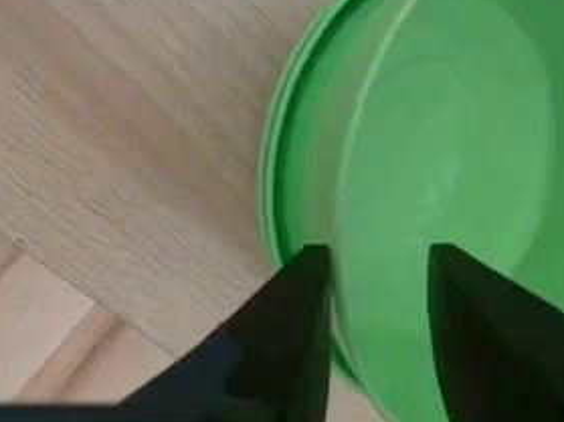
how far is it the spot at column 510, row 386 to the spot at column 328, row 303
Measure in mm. About 27 millimetres
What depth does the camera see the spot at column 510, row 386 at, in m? About 0.072 metres
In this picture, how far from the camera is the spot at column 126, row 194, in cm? About 17.8 centimetres
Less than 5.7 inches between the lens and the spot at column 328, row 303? Yes
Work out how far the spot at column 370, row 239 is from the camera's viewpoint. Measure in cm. About 18.0 centimetres
